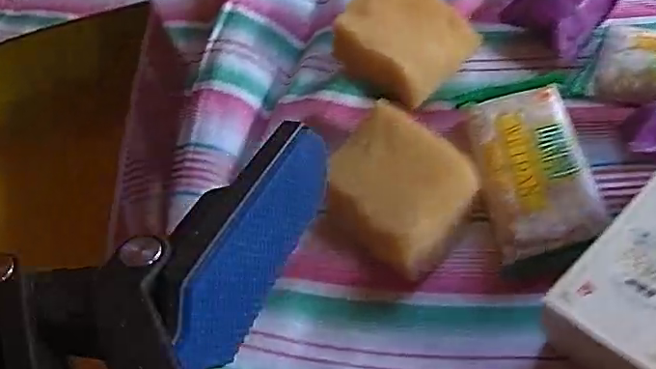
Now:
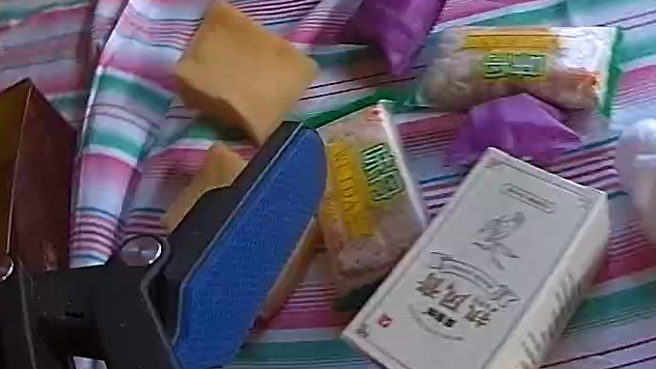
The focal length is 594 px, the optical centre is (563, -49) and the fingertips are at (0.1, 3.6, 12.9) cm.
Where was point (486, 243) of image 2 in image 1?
out of view
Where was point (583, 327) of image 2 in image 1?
out of view
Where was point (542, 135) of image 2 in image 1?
out of view
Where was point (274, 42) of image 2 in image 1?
[446, 10]
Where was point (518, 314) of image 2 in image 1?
out of view
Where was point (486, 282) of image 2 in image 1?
out of view
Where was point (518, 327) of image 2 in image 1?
out of view
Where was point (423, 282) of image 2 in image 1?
[625, 255]
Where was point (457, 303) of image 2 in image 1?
out of view
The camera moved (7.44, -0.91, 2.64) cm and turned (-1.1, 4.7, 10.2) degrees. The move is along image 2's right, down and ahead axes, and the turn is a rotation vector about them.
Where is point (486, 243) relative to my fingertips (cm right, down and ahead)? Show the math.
In image 1: out of view, so can't triangulate
Depth by eye: about 19.1 cm
Right of the camera: about -2.7 cm
Down from the camera: about 10.3 cm
From the fingertips = (right, down, depth) - fingertips = (-2.7, 10.3, 19.1) - (0.1, 3.6, 12.9) = (-2.8, 6.7, 6.2) cm
Between the fingers? no
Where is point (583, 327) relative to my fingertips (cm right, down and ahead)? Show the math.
In image 1: out of view, so can't triangulate
Depth by eye: about 20.5 cm
Right of the camera: about 0.8 cm
Down from the camera: about 15.2 cm
From the fingertips = (right, down, depth) - fingertips = (0.8, 15.2, 20.5) - (0.1, 3.6, 12.9) = (0.7, 11.6, 7.6) cm
Between the fingers? no
